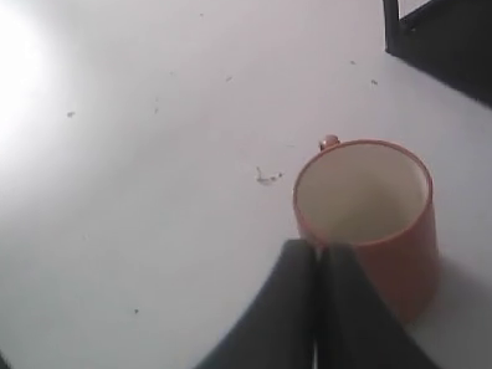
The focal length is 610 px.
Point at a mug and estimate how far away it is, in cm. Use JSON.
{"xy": [363, 194], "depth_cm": 40.6}
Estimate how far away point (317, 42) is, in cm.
65.1
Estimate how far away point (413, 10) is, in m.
0.64
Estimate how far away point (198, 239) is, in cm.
47.2
